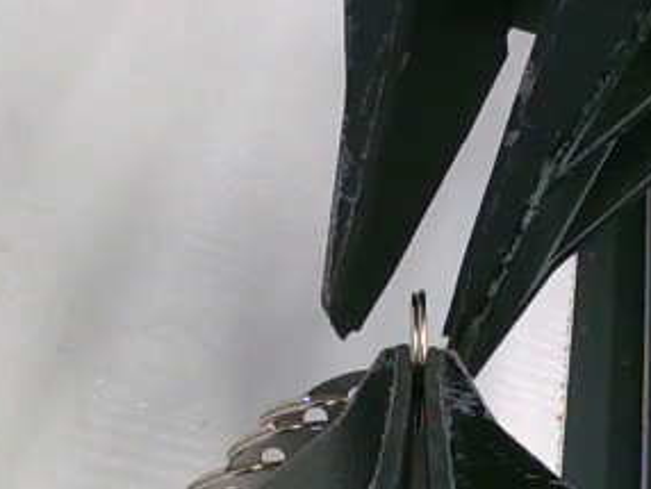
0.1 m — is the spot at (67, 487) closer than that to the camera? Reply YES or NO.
NO.

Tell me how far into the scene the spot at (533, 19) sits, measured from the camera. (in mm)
I'd say 180 mm.

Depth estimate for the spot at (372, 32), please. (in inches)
Roughly 5.7 in.

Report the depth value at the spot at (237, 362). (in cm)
It's about 25.5 cm away.

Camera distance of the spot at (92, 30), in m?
I'd say 0.310 m.

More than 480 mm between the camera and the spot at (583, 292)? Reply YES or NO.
NO.

